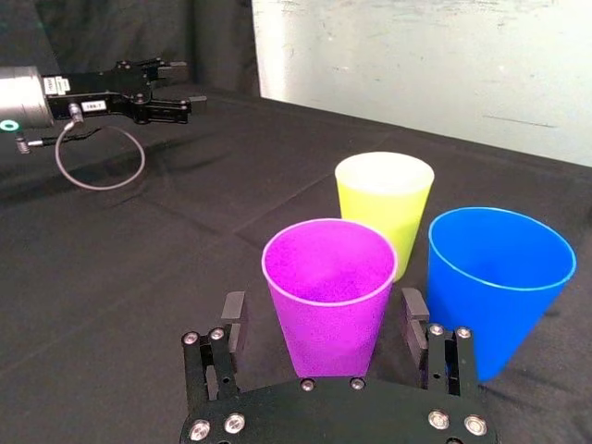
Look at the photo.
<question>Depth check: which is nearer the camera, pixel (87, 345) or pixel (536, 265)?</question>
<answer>pixel (536, 265)</answer>
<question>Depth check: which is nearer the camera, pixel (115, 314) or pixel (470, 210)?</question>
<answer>pixel (470, 210)</answer>
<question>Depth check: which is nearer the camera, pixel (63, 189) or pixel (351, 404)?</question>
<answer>pixel (351, 404)</answer>
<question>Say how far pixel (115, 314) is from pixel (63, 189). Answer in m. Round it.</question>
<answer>0.25</answer>
